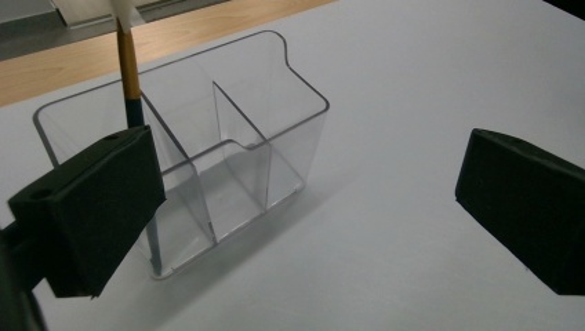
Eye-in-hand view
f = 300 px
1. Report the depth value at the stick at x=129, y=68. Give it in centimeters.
13.5cm
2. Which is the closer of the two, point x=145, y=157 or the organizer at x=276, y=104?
Point x=145, y=157
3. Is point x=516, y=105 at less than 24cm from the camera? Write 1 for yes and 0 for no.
0
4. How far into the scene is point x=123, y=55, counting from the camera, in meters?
0.133m
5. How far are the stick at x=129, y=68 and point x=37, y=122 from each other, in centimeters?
4.3cm
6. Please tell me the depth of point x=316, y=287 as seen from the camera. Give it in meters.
0.195m
